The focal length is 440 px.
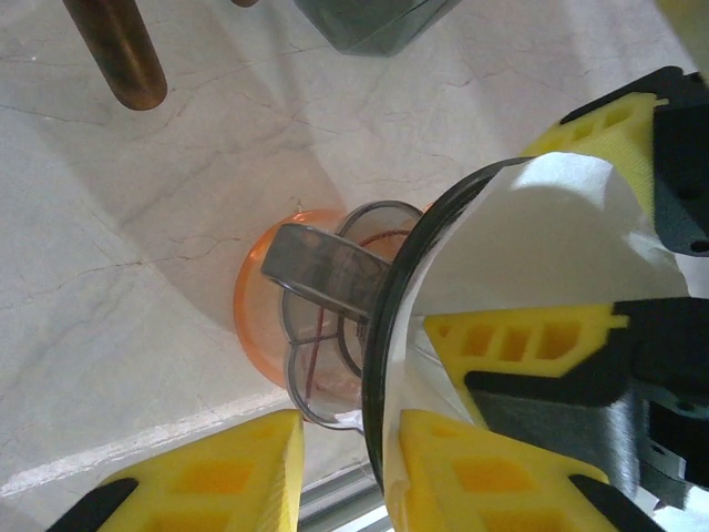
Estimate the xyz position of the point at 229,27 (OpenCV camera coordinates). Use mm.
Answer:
(-63, -128, 230)

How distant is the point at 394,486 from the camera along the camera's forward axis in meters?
0.083

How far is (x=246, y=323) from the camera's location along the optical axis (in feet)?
0.782

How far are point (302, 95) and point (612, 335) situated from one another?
213 mm

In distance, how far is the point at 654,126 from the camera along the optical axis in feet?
0.429

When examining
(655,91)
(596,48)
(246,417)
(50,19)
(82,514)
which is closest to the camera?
(82,514)

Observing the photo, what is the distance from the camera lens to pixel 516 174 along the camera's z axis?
0.315 ft

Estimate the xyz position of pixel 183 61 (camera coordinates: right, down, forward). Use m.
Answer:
(-0.084, -0.105, 0.219)

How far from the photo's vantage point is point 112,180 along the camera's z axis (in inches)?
8.14

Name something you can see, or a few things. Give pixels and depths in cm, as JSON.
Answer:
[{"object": "dripper", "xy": [332, 277], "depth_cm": 9.7}]

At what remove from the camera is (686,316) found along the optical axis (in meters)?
0.081

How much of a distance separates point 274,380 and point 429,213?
178 millimetres

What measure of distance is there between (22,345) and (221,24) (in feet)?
0.604

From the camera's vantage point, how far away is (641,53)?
40.6cm

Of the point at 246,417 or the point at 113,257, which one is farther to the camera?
the point at 246,417

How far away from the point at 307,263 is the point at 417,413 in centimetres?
3.9

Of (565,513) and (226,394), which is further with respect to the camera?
(226,394)

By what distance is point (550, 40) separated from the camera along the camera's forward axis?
0.346 m
